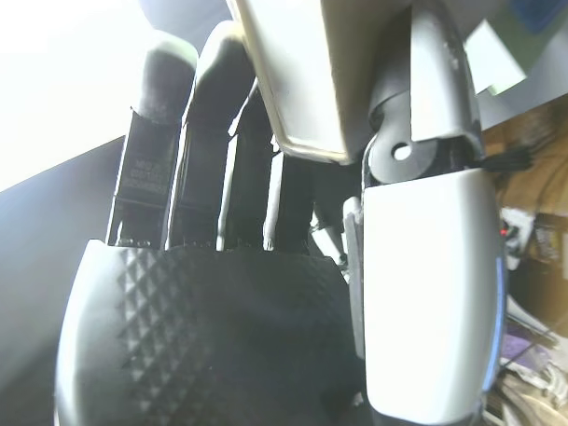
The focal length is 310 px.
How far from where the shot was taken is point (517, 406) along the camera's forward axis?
3.431 ft

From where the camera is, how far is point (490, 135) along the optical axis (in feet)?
3.481

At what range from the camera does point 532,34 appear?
38.2 centimetres

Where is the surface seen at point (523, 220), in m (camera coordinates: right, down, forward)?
(0.646, 0.018, 0.799)

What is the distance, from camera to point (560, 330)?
852mm

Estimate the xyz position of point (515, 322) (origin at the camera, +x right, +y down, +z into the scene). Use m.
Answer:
(0.752, 0.356, 0.937)

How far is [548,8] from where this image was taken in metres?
0.388

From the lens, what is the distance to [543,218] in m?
0.744

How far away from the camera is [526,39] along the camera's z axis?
0.373 meters

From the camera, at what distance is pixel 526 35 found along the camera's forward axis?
1.232 feet

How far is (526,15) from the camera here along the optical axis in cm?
38.0

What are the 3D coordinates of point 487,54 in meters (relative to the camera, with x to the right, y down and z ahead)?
(0.238, -0.186, 0.362)
